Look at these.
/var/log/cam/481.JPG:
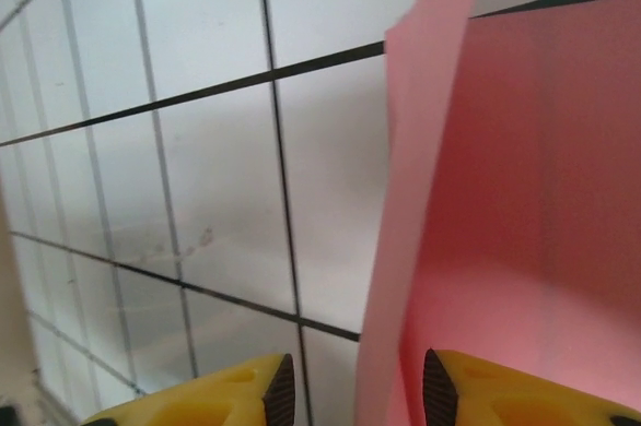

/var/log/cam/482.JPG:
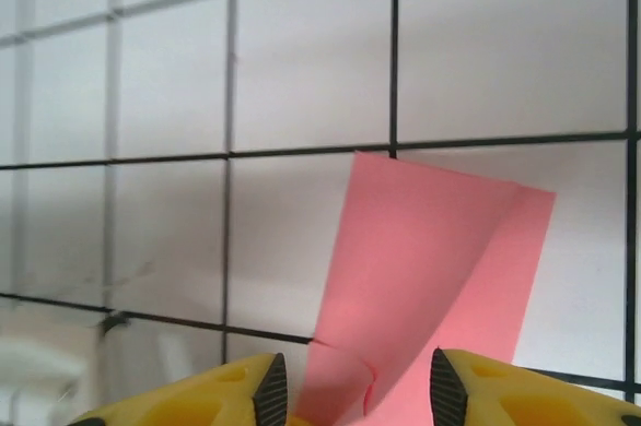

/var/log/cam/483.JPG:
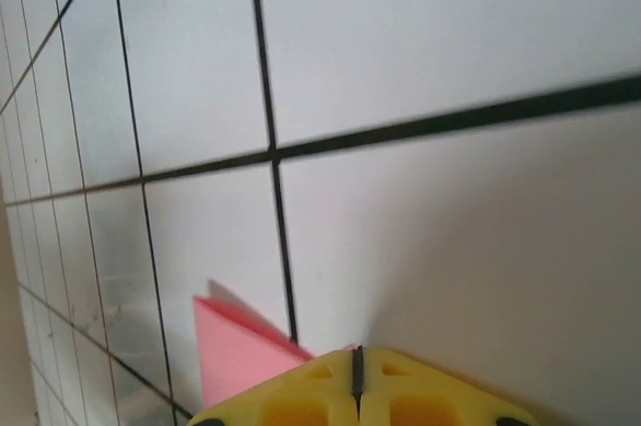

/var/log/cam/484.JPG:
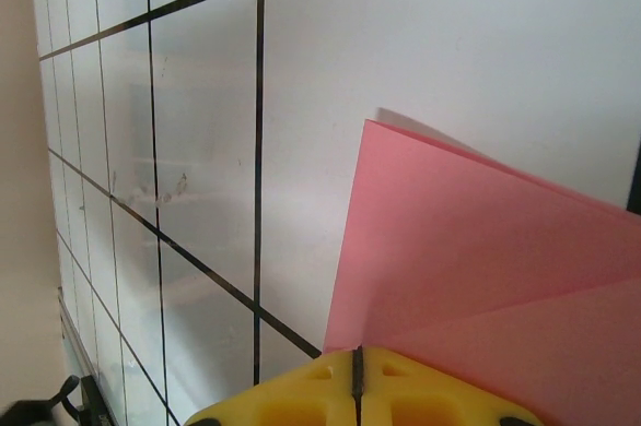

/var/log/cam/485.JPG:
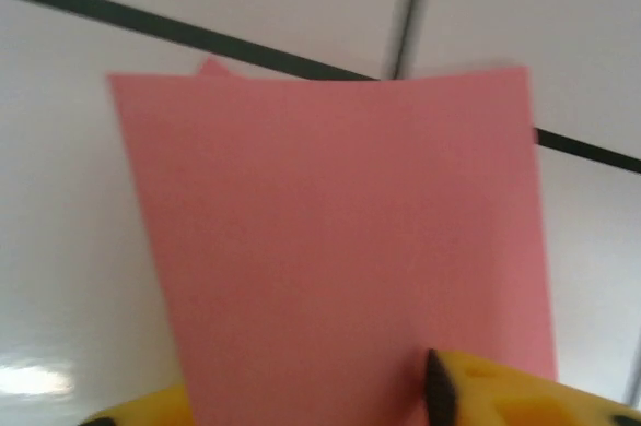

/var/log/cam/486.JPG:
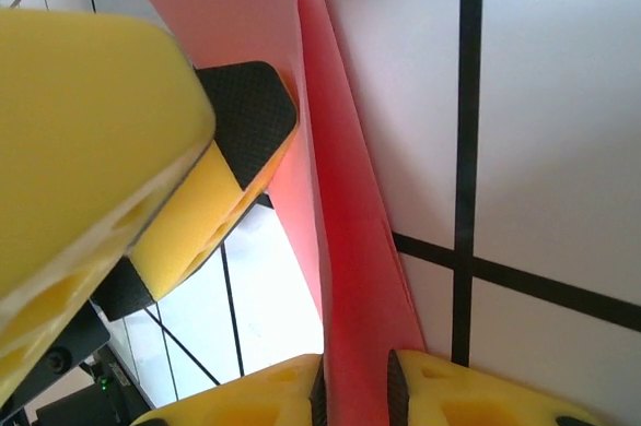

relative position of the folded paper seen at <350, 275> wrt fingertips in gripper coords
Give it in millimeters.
left: 2 millimeters / up: 18 millimeters / forward: 11 millimeters
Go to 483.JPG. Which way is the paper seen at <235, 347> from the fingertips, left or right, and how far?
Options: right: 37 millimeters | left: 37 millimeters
left: 37 millimeters
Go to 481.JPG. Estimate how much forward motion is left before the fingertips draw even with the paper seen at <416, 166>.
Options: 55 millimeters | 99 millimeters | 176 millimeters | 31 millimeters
55 millimeters
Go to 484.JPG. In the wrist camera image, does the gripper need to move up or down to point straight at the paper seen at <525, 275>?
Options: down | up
up
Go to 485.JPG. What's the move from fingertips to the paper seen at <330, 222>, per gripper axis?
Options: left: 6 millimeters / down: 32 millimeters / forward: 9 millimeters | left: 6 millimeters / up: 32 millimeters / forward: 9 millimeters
left: 6 millimeters / up: 32 millimeters / forward: 9 millimeters
